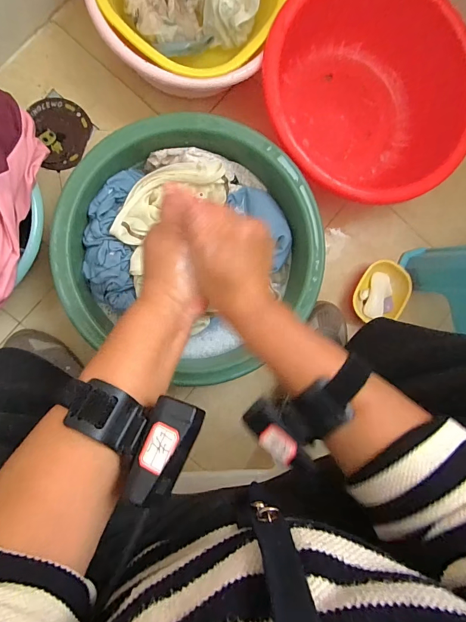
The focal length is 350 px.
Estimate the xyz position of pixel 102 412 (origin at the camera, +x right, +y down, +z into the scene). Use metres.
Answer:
(-0.089, 0.067, 0.234)

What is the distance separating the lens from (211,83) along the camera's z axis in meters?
0.510

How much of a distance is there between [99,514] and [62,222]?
0.355 m

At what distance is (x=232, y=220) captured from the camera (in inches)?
10.35

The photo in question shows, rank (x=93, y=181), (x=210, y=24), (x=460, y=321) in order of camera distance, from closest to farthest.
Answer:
(x=93, y=181) < (x=210, y=24) < (x=460, y=321)

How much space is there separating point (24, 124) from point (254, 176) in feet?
1.087

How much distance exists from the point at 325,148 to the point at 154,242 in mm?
502

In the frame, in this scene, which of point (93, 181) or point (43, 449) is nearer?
point (43, 449)

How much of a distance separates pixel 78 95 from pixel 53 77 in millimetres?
53

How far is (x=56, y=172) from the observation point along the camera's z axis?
0.571 meters

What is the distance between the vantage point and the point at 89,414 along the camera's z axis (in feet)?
0.763

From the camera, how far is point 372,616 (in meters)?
0.158

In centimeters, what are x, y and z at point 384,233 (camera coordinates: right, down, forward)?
(29.9, -15.7, 70.0)

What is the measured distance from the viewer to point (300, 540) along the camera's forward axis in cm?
19.9

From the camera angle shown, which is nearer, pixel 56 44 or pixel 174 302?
pixel 174 302

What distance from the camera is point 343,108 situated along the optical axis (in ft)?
2.164

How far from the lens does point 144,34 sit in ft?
1.603

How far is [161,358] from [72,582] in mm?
144

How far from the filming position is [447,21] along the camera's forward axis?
1.819 ft

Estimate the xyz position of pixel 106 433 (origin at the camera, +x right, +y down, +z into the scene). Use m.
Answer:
(-0.085, 0.080, 0.232)

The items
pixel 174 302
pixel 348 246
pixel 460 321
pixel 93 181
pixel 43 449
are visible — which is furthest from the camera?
pixel 348 246

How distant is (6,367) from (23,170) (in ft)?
0.817

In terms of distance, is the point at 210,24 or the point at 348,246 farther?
the point at 348,246
